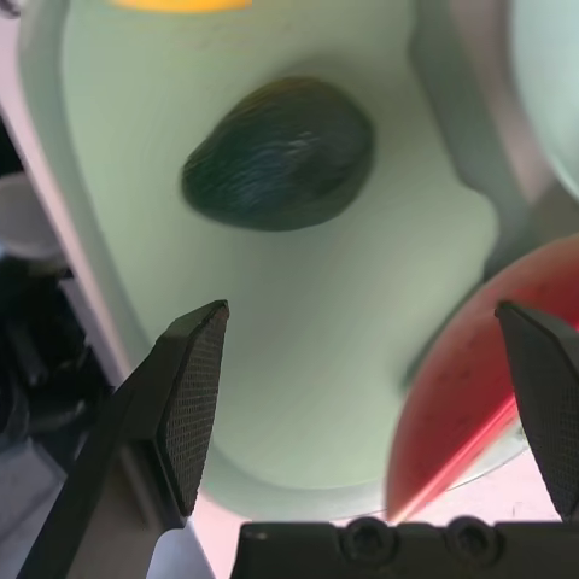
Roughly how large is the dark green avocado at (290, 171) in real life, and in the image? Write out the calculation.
Physical size: about 6.3 cm
Opposite edges: (230, 111), (334, 215)
Size in pixels = sqrt((334 - 230)^2 + (215 - 111)^2) = 147 px
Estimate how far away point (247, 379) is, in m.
0.26
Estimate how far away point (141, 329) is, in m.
0.27
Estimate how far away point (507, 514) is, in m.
0.23
